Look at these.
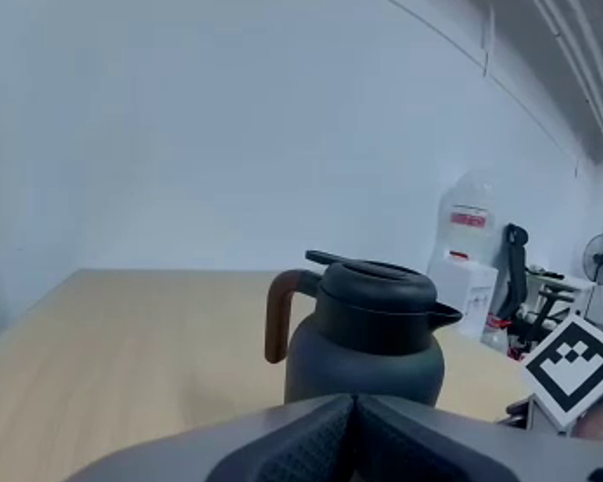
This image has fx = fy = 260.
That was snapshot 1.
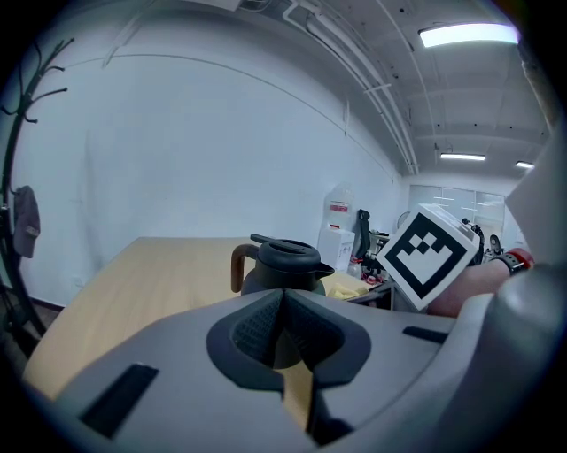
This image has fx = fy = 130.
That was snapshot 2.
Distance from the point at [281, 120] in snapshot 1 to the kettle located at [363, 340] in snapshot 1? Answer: 1016 mm
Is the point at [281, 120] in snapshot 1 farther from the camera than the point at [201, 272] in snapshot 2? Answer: yes
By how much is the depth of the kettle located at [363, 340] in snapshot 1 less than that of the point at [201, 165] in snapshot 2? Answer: 631 mm
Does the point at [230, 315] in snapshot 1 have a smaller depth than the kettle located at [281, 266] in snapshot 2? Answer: no
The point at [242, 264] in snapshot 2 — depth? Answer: 267 mm
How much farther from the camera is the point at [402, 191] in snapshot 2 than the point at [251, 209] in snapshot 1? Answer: 2311 mm
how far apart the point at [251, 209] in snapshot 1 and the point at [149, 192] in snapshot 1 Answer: 372 mm
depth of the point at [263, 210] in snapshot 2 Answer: 1113 mm
